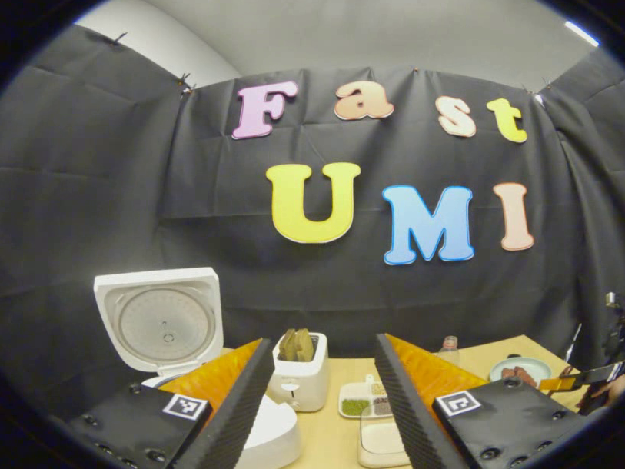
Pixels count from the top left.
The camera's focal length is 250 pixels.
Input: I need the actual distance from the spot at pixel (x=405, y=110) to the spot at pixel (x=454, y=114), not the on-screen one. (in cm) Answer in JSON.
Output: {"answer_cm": 23.3}
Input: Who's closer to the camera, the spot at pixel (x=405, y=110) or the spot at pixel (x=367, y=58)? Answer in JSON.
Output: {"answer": "spot at pixel (x=405, y=110)"}
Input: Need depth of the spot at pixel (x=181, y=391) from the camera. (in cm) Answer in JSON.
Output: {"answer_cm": 7.4}
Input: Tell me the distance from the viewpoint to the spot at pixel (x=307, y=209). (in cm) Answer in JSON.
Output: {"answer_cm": 90.3}
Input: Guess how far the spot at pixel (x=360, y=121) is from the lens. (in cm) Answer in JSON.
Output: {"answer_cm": 88.8}
